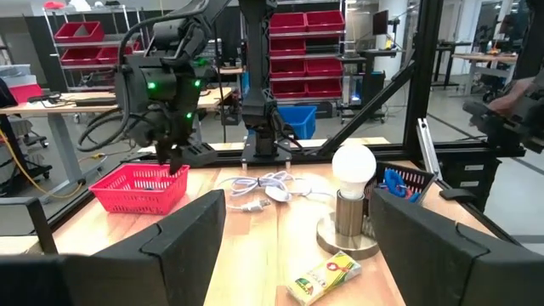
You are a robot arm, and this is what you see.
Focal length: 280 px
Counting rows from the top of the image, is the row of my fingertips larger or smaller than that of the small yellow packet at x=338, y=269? smaller
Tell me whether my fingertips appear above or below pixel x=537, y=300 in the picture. above
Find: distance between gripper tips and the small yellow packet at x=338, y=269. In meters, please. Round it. 0.28 meters
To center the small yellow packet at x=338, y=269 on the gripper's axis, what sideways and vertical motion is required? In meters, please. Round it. right: 0.07 meters; down: 0.20 meters
